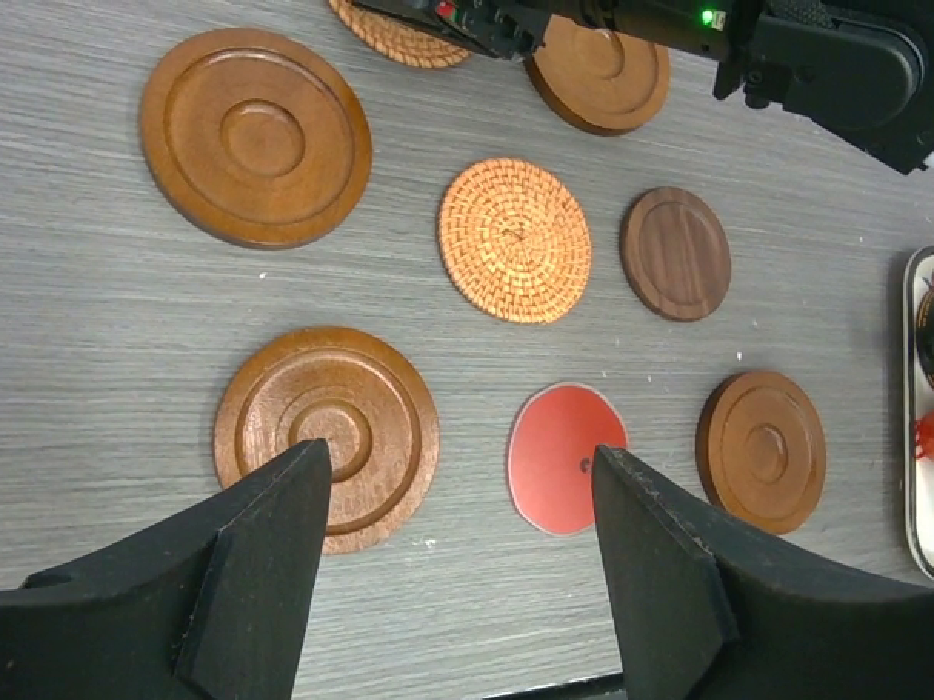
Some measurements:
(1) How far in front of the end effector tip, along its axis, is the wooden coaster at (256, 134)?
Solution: 0.216 m ahead.
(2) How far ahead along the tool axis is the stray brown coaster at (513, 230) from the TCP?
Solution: It's 0.226 m.
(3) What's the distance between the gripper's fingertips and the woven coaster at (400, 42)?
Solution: Looks like 0.298 m.
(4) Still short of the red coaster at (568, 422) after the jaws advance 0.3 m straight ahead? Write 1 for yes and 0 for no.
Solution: 0
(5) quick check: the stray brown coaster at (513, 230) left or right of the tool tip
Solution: That's right.
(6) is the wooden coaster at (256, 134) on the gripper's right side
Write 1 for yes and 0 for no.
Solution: 0
